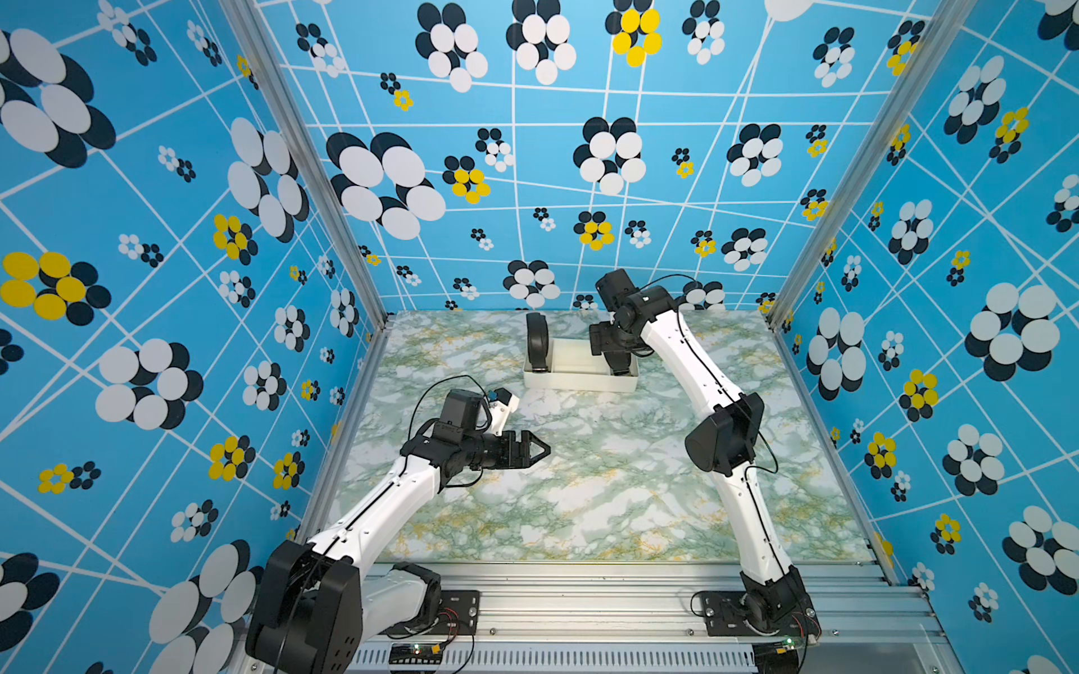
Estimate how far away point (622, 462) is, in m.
0.944
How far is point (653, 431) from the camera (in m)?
0.991
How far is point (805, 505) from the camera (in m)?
0.877
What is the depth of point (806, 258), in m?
1.075
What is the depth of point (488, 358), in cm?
113.6
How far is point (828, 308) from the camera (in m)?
1.039
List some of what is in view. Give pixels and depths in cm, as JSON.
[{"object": "long black leather belt", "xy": [538, 331], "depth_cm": 97.0}]
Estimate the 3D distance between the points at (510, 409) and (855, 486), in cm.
81.4
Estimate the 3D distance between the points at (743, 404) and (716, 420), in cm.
5.5
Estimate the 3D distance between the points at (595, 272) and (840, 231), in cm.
59.9
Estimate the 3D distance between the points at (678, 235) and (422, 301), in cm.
74.7
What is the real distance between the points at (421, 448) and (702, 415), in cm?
42.3
